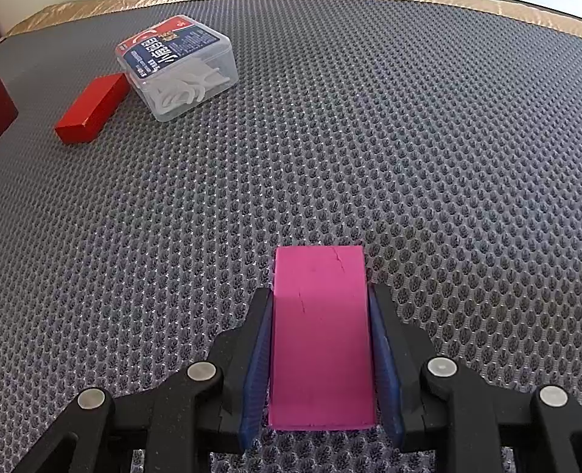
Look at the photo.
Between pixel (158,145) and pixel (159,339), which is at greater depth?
pixel (158,145)

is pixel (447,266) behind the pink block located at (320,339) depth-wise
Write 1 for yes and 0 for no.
1

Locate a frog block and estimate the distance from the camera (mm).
not visible

